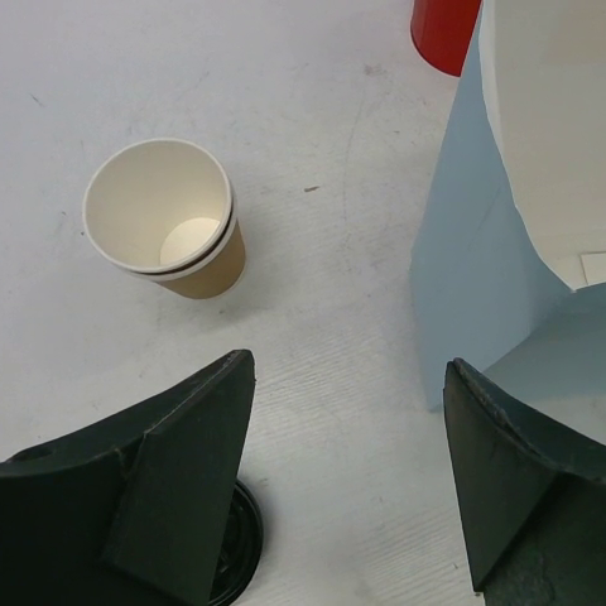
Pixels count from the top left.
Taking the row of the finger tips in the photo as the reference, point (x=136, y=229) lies above it.
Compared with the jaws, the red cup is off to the right.
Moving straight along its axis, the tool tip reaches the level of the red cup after 35 centimeters.
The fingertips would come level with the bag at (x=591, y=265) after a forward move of 20 centimeters.
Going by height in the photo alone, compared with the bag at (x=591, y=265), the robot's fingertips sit lower.
